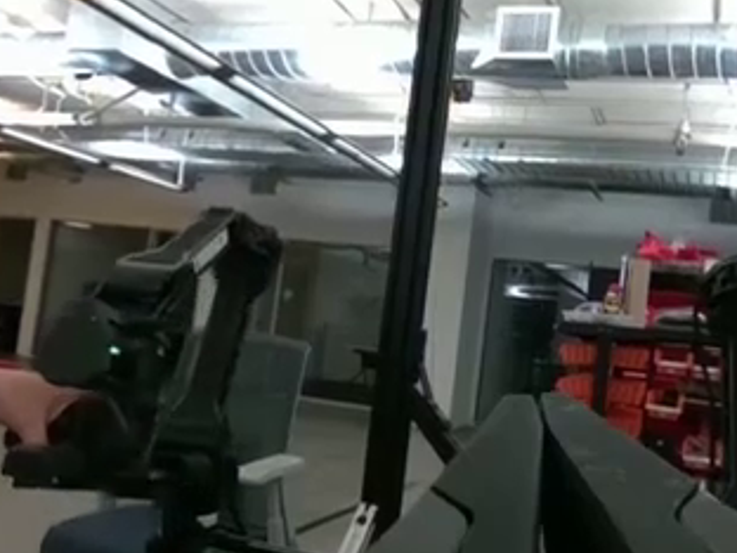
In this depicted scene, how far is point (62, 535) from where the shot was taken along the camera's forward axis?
213.7cm

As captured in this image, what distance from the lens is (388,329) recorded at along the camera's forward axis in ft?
2.640

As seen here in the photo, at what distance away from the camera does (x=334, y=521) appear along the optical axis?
392.0 cm

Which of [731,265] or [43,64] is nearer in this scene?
[731,265]

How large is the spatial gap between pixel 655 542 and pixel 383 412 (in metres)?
0.747

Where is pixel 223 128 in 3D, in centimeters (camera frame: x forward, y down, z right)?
(581.7, -108.7, -104.6)

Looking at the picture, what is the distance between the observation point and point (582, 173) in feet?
17.482

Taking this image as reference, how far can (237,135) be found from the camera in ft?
19.023

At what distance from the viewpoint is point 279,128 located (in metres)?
5.579

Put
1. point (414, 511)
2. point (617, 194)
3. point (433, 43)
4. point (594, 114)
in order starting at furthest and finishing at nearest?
point (617, 194) → point (594, 114) → point (433, 43) → point (414, 511)

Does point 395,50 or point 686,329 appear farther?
point 395,50

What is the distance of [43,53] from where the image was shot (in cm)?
529.9

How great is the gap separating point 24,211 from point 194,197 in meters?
1.287

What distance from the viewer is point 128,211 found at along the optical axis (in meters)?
5.967

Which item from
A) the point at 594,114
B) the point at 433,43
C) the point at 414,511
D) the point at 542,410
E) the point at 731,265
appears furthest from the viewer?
the point at 594,114

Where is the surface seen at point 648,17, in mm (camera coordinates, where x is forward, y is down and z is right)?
(3737, -1312, 1421)

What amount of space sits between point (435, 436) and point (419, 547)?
727 millimetres

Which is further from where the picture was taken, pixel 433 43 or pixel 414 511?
pixel 433 43

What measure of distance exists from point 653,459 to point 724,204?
5836 millimetres

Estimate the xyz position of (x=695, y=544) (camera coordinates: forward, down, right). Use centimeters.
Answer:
(5.9, 2.2, 2.7)

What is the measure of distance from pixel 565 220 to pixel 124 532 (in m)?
4.132

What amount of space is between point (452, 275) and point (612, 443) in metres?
5.554

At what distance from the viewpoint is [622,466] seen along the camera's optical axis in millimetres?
76
